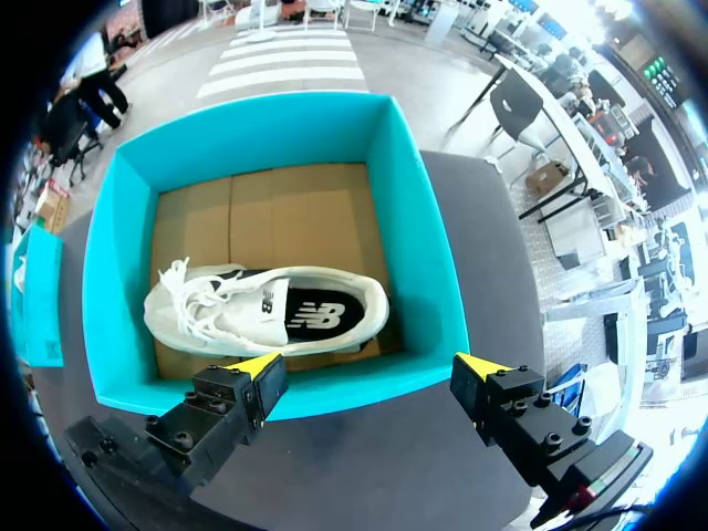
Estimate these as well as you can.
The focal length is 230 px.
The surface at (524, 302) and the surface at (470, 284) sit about 14.3 cm from each other.
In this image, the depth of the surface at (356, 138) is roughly 28.4 cm.
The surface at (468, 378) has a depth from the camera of 8.6 cm.
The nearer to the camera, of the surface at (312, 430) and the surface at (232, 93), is the surface at (312, 430).
